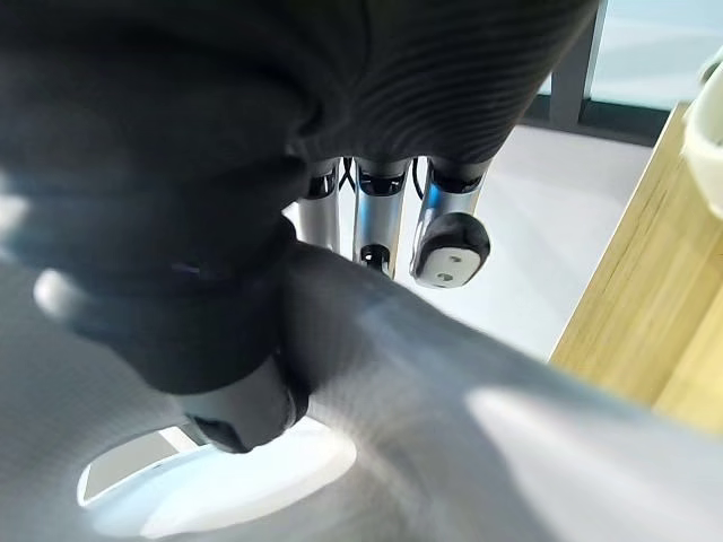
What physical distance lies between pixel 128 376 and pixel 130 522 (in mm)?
30

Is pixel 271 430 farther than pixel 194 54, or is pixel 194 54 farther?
pixel 271 430

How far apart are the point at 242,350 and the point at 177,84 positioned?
0.042 meters

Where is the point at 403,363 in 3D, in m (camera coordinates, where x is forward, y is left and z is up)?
(0.066, -0.010, -0.015)

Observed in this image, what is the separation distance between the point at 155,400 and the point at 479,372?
0.061 metres

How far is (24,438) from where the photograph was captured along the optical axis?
61mm

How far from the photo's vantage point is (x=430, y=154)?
0.078m

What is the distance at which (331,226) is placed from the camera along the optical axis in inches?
5.15

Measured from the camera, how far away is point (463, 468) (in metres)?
0.061

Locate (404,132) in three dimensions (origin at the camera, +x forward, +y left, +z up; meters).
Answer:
(0.068, -0.011, 0.030)

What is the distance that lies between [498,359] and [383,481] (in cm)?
3.8

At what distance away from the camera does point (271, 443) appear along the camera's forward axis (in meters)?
0.079

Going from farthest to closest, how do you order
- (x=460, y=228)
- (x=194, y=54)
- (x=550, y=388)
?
(x=460, y=228) > (x=550, y=388) > (x=194, y=54)

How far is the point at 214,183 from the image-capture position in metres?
0.047

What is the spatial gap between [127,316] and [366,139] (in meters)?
0.053

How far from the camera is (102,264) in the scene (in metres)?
0.048

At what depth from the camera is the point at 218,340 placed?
58 mm

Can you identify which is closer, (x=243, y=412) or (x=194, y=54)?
(x=194, y=54)

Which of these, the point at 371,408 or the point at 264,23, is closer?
the point at 264,23

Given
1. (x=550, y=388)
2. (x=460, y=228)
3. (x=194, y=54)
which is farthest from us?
(x=460, y=228)

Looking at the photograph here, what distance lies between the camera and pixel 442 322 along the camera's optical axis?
7.0 cm

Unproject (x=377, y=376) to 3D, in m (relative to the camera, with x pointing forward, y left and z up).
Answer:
(0.069, -0.005, -0.019)
